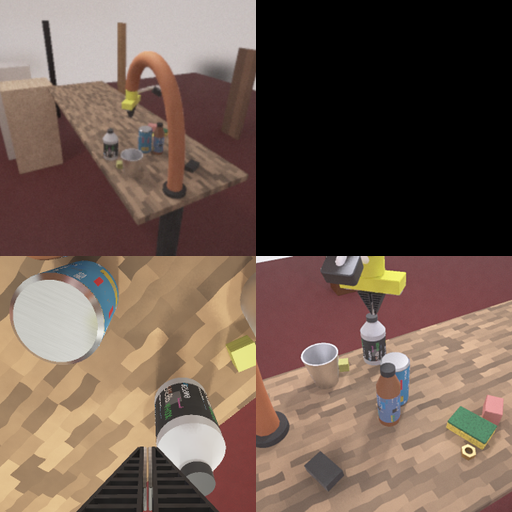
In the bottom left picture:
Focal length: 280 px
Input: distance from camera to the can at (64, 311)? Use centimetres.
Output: 19.8 centimetres.
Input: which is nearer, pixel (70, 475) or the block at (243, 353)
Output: The block at (243, 353).
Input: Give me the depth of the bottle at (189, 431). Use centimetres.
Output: 25.9 centimetres.
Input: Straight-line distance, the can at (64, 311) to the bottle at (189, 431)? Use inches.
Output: 5.9 inches.
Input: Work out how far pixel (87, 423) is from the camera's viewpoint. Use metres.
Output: 0.389 metres.
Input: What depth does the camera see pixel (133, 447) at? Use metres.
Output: 0.404 metres.
